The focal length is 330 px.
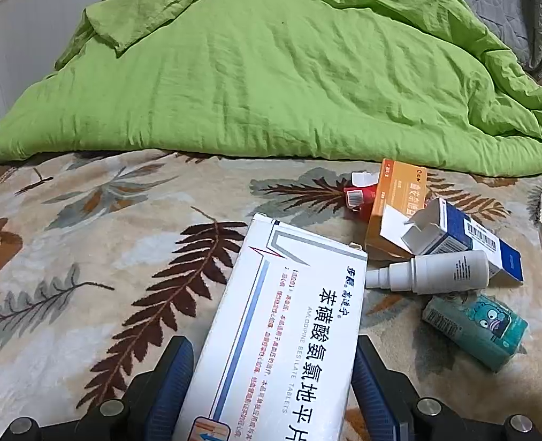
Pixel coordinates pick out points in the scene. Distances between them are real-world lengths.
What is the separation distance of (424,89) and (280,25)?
0.28m

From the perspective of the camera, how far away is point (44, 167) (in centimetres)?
44.4

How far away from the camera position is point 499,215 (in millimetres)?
309

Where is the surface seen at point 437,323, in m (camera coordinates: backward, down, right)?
(-0.203, 0.070, 0.119)

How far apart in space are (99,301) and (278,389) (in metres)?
0.18

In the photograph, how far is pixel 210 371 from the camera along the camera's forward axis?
0.10 m

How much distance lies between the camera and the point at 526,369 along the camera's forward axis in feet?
0.54

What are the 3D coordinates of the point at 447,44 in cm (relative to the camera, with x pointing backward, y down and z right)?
(-54.1, -37.5, 36.0)

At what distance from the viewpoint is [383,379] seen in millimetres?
85

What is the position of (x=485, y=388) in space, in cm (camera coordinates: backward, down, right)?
(-16.0, 10.4, 14.1)

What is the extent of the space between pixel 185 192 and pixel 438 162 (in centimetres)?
35.7

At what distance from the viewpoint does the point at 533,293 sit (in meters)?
0.23

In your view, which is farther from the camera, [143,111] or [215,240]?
[143,111]

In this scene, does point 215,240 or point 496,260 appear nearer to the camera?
point 496,260

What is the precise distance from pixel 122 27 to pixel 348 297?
595 mm

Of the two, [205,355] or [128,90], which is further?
[128,90]

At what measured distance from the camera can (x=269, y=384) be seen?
0.309ft

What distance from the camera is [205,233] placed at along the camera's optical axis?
302mm

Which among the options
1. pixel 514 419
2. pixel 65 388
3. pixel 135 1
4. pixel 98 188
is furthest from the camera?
pixel 135 1

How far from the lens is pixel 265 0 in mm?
517

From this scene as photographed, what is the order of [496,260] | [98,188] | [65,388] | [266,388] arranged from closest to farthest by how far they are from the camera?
[266,388] < [65,388] < [496,260] < [98,188]

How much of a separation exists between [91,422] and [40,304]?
20.9 cm

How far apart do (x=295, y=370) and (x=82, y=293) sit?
19.7 cm
